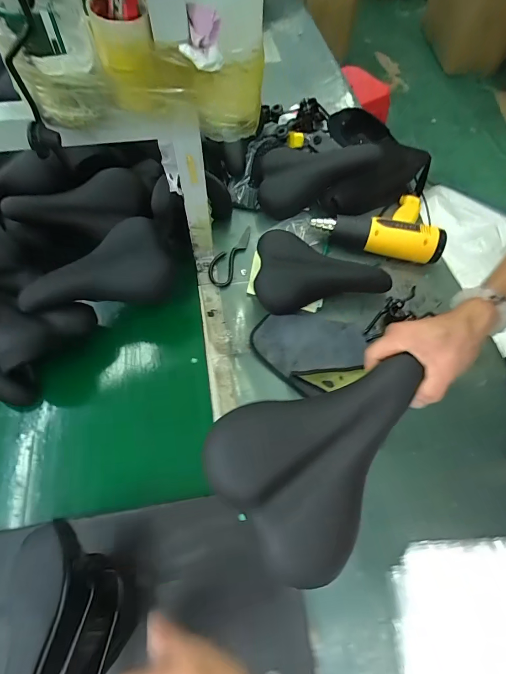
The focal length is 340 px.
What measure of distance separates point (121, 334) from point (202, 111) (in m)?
0.429

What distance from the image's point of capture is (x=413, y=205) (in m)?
0.774

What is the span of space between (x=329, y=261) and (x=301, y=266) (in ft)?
0.218

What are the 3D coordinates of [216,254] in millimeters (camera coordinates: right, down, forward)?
(-76, -172, 706)

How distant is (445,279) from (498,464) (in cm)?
36.3

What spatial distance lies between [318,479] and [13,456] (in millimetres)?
496

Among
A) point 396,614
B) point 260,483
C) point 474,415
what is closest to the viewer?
point 260,483

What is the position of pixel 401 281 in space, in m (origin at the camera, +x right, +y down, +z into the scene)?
(0.303, -0.113, 0.696)

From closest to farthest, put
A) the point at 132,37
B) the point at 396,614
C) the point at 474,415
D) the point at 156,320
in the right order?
the point at 132,37
the point at 396,614
the point at 474,415
the point at 156,320

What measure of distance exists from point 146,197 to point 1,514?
0.571 m

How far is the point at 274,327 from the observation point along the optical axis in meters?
0.626

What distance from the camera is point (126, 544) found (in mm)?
457

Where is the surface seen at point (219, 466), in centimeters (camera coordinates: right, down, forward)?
(-2.8, 11.1, 29.3)

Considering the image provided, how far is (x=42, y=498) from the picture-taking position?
1.670 feet

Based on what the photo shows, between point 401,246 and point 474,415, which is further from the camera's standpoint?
point 401,246

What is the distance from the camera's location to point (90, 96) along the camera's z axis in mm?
388

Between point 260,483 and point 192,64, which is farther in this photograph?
point 192,64

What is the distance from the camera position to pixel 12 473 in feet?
1.715

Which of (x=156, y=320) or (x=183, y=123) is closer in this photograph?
(x=183, y=123)

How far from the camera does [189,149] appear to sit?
1.596 ft

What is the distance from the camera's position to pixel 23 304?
56.1 cm

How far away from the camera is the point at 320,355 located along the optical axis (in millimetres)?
603

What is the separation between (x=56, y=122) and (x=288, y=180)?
453 mm
